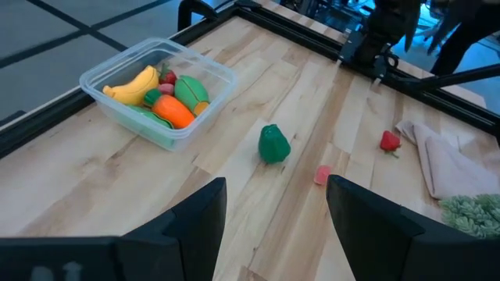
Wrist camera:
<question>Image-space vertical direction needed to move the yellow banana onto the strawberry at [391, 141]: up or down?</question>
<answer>Down</answer>
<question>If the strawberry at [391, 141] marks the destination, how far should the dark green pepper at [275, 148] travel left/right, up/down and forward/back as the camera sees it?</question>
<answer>Right: 22.5cm, then up: 1.1cm, then forward: 9.7cm</answer>
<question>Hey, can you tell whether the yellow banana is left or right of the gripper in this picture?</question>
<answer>Left</answer>
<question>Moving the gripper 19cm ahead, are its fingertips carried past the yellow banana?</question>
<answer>No</answer>
